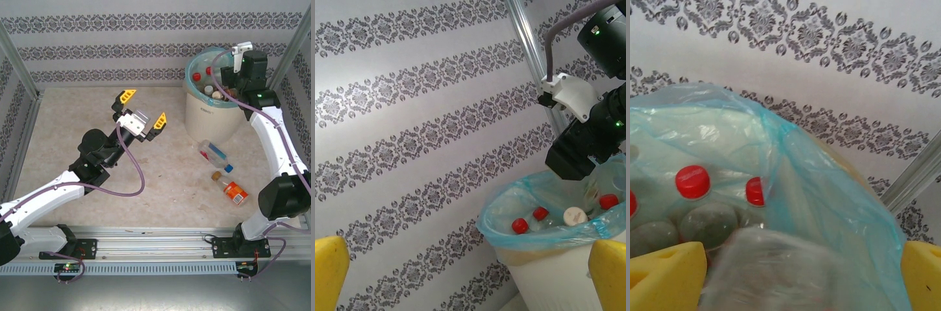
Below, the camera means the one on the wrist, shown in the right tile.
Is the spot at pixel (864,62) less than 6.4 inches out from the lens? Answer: nope
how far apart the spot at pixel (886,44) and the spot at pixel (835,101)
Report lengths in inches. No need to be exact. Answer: A straight line from the spot at pixel (886,44) to the spot at pixel (835,101) would be 4 inches long.
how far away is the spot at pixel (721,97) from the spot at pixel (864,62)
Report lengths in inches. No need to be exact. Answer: The 3D distance between the spot at pixel (864,62) and the spot at pixel (721,97) comes to 8 inches.
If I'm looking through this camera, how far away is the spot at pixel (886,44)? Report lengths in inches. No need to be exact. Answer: The range from the camera to the spot at pixel (886,44) is 13 inches.
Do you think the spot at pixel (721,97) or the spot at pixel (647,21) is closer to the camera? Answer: Measured from the camera, the closer of the spot at pixel (721,97) and the spot at pixel (647,21) is the spot at pixel (721,97).
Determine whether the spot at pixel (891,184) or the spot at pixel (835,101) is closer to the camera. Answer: The spot at pixel (891,184) and the spot at pixel (835,101) differ in depth, and the closer of them is the spot at pixel (835,101).
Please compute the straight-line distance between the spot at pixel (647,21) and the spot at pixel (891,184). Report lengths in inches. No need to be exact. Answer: The spot at pixel (647,21) and the spot at pixel (891,184) are 19 inches apart.
